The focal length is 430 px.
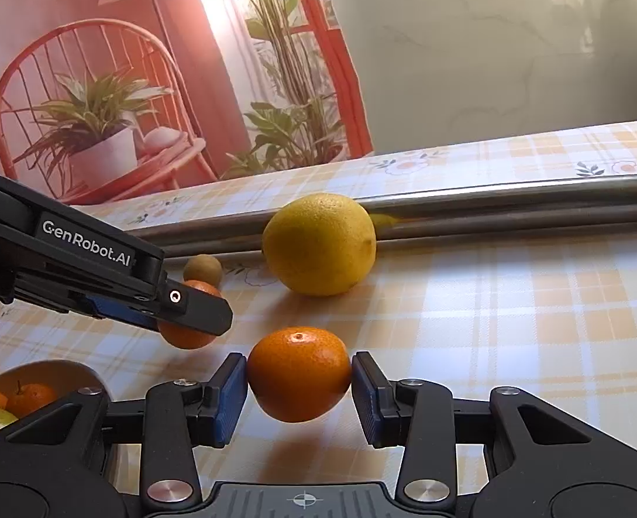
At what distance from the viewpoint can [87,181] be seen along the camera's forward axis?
768 mm

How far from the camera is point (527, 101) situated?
1.156 meters

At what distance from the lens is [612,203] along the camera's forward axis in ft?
0.670

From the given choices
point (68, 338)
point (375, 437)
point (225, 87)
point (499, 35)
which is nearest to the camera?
point (375, 437)

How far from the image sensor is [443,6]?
1.080 m

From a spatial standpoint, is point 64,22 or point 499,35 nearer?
point 64,22

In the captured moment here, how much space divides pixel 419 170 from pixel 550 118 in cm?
108.0

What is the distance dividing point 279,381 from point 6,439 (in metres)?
0.080

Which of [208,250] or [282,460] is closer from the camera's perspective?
[282,460]

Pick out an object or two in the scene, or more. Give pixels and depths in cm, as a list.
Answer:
- bowl (45,368): 21.7 cm

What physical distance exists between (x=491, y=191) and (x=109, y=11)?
826mm

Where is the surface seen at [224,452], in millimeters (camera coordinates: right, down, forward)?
(-40, 84, 174)

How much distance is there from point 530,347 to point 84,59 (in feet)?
2.840

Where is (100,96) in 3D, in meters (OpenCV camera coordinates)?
(-0.424, -0.321, 0.739)

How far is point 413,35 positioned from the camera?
1155 millimetres

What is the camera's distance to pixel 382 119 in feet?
4.305

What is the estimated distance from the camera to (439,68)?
1186 mm

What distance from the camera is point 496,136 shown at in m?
1.248
